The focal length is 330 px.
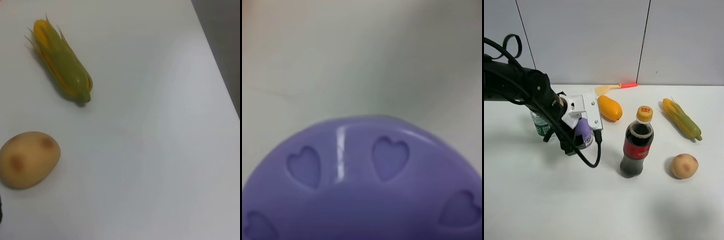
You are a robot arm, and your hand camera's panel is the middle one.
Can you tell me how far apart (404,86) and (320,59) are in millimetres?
52

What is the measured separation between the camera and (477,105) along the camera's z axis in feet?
0.570

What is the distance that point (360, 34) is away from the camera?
0.187 m

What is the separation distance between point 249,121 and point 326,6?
3.35 inches

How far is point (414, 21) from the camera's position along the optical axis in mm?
179

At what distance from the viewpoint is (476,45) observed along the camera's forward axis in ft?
0.566

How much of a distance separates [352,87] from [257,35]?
0.069 m

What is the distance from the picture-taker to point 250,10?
8.01 inches

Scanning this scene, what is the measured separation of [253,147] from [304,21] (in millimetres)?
84

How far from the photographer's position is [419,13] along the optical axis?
0.178m

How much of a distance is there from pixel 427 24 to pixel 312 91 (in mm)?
75

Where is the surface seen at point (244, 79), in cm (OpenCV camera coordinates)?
(-7.4, -2.6, 20.6)

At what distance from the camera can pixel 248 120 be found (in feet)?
0.677

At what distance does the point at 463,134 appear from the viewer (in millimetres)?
176

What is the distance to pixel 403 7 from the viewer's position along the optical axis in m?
0.180

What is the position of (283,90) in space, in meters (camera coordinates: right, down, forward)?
(-0.048, -0.018, 0.200)

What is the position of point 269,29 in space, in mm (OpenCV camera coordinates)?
(-57, -55, 201)
